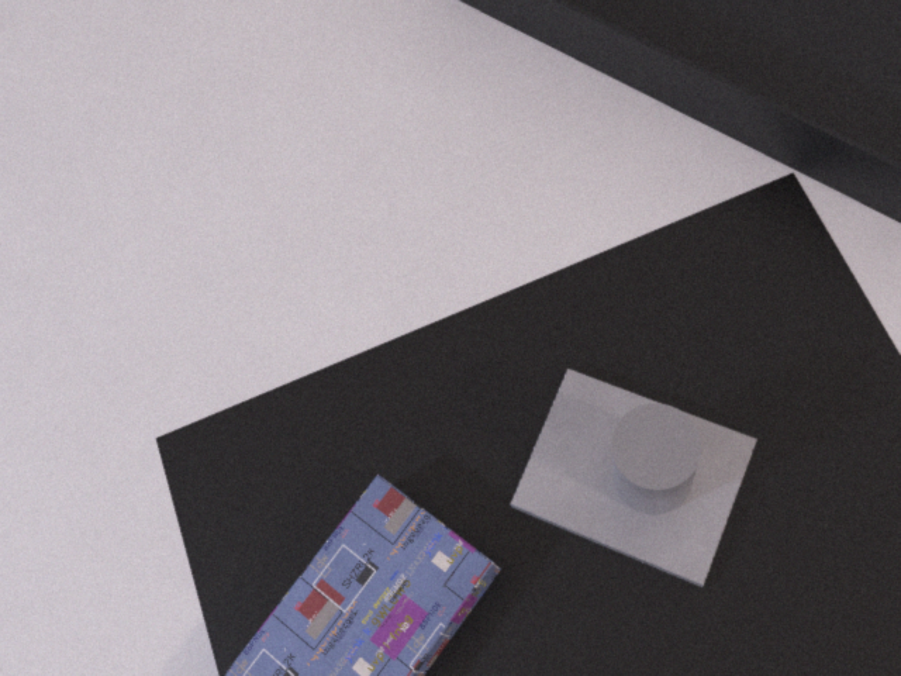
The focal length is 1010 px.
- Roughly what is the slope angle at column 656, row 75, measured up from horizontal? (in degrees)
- 90 degrees.
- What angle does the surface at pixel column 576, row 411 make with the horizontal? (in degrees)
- 0 degrees.
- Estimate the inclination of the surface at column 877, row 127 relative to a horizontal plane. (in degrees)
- 0 degrees.
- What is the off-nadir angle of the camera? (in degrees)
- 22 degrees.
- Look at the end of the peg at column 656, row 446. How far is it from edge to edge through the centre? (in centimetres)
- 3.5 cm.
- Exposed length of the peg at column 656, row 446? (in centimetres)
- 6.0 cm.
